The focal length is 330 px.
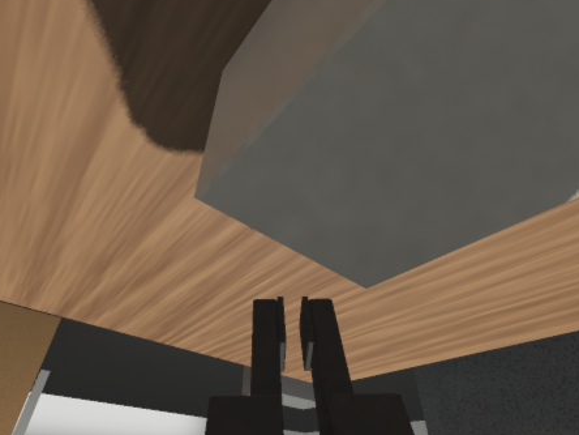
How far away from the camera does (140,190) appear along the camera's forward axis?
0.431 feet

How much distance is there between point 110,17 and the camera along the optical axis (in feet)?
0.285

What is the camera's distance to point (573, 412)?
389 millimetres

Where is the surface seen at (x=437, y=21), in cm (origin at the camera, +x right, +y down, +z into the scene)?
(1.7, -2.2, 4.2)

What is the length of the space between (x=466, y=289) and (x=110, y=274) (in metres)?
0.206

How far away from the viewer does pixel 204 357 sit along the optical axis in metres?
2.212

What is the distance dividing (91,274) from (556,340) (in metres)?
0.546

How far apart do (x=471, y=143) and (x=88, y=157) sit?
12.1cm

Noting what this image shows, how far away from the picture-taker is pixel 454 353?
277mm

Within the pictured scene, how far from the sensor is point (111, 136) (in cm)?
11.3

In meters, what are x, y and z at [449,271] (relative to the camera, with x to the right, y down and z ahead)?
(0.085, 0.030, 0.178)

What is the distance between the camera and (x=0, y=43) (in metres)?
0.090

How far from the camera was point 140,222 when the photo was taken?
14.6 cm
